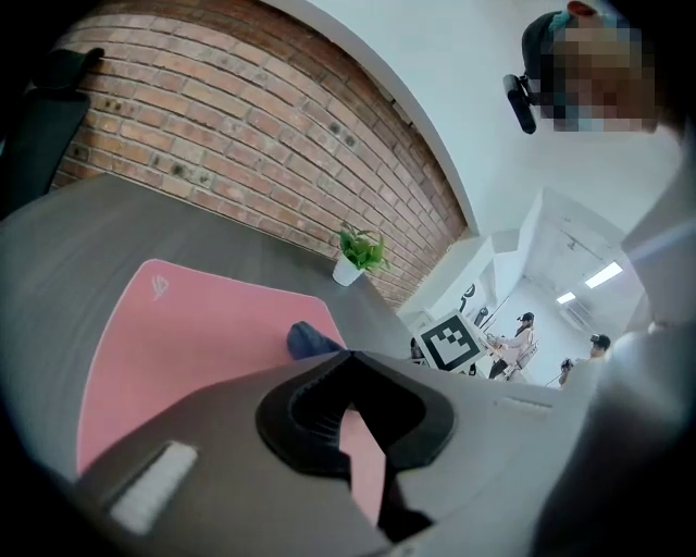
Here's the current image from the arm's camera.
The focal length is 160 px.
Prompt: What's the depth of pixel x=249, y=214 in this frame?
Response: 49.7 cm

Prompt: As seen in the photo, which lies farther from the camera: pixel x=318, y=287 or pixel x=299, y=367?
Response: pixel x=318, y=287

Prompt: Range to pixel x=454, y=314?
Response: 17.2 cm

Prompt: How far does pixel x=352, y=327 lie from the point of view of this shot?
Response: 42.1 cm

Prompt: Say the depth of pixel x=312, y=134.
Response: 43.1 cm

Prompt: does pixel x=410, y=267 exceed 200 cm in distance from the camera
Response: no

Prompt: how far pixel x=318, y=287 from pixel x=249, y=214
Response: 35.3 cm

